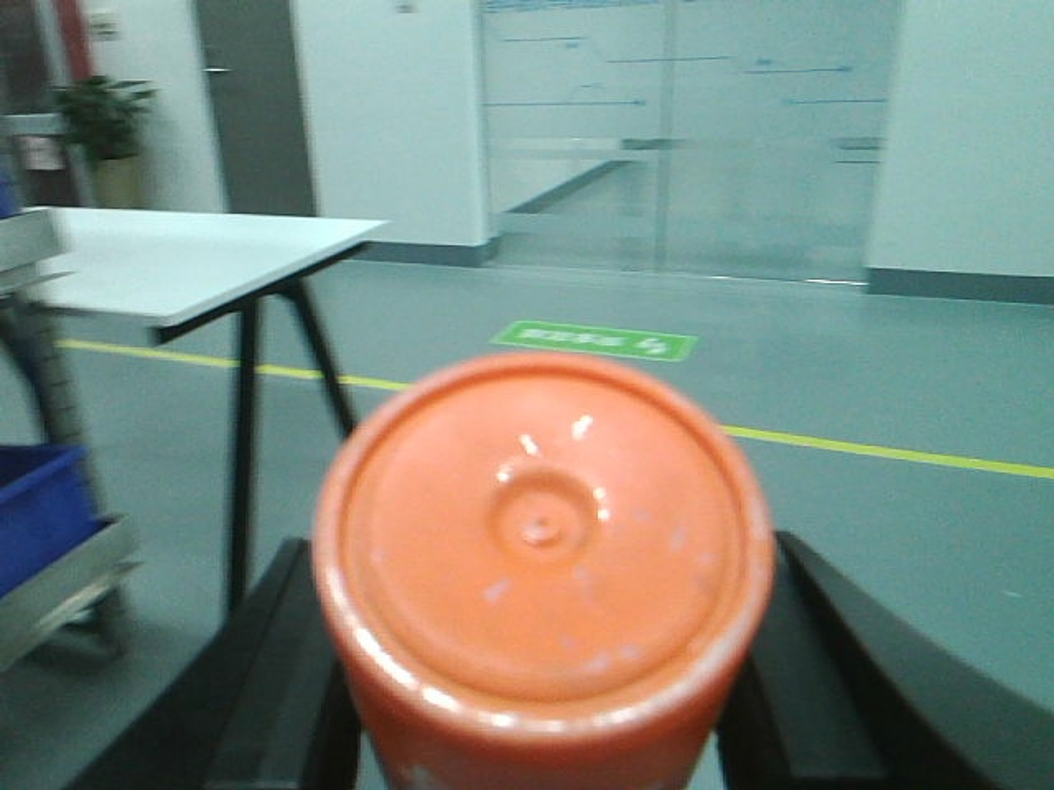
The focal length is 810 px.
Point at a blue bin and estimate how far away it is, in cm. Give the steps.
Pixel: (45, 502)
Edge pixels: (49, 445), (49, 563)
Apparent span = 563 − 445 = 118 px
True span ≈ 18.4 cm
Distance from the camera = focal length × true span ÷ apparent span = 810 × 18.4 ÷ 118 = 126.3 cm
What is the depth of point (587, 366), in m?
0.096
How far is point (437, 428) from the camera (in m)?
0.092
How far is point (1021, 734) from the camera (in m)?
0.066
